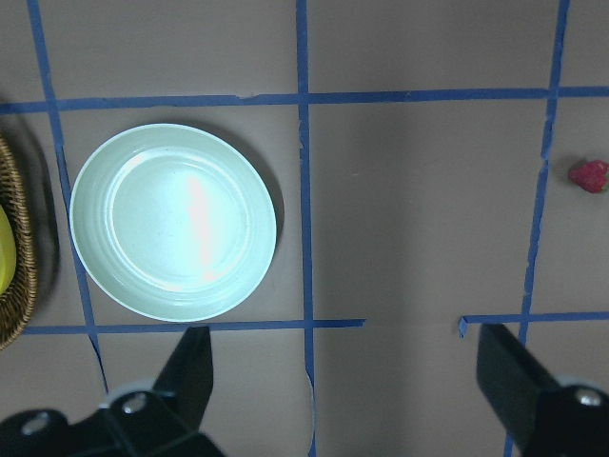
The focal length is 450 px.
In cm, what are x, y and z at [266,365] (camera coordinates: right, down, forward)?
(-5.1, 15.7, 50.3)

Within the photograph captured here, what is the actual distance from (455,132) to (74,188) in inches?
14.44

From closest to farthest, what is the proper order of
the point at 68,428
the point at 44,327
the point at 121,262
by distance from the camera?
the point at 68,428 → the point at 121,262 → the point at 44,327

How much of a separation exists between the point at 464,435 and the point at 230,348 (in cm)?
29.9

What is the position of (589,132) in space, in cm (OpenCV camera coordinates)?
(27.2, -9.2, 43.5)

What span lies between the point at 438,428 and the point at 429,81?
396 millimetres

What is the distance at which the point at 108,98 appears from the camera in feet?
1.39

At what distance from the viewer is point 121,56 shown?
0.41m

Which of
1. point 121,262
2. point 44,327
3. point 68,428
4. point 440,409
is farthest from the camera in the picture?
point 440,409

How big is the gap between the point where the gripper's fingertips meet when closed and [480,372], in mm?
46

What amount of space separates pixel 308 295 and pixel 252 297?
0.199 feet

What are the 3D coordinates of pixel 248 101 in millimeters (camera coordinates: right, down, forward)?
(-60, -119, 425)

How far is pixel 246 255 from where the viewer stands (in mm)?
453

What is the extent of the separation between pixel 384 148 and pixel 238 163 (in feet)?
0.47

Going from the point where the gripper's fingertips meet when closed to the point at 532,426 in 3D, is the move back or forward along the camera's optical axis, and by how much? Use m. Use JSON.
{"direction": "back", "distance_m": 0.052}

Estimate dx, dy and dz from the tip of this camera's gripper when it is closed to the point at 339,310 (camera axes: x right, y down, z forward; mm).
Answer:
(18, 53, 327)

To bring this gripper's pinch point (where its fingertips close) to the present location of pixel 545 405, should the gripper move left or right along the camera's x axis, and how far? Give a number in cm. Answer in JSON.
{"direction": "right", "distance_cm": 4.4}

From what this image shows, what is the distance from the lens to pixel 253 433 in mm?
529

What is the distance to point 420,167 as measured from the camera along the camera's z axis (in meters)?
0.44

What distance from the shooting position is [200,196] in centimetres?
44.3

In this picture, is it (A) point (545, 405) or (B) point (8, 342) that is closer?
(A) point (545, 405)

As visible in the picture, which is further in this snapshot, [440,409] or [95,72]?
[440,409]

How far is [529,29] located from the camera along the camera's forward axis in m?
0.41

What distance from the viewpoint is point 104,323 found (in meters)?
0.49

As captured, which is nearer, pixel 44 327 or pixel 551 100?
pixel 551 100

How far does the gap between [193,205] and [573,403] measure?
15.52 inches

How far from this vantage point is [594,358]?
1.657 feet
